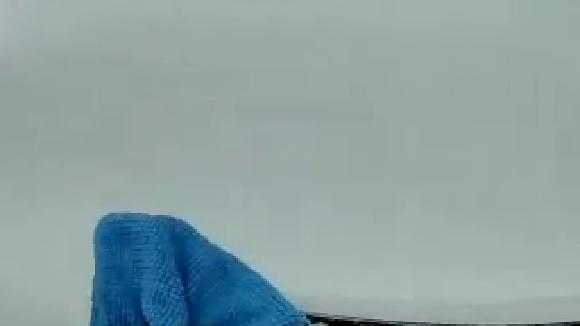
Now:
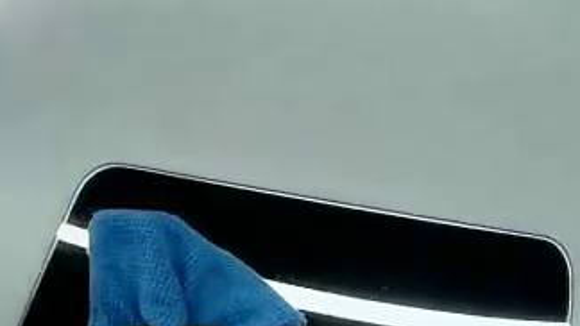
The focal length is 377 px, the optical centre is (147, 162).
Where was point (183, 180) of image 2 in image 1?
hidden
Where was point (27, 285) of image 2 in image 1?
out of view
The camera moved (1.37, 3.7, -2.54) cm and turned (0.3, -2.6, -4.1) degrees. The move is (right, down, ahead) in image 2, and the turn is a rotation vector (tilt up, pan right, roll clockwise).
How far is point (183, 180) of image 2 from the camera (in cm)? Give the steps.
Match in image 1: hidden, so can't triangulate
Depth by eye ≈ 16.3 cm
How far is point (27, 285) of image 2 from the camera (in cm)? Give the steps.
Match in image 1: out of view, so can't triangulate
Depth by eye ≈ 16.7 cm
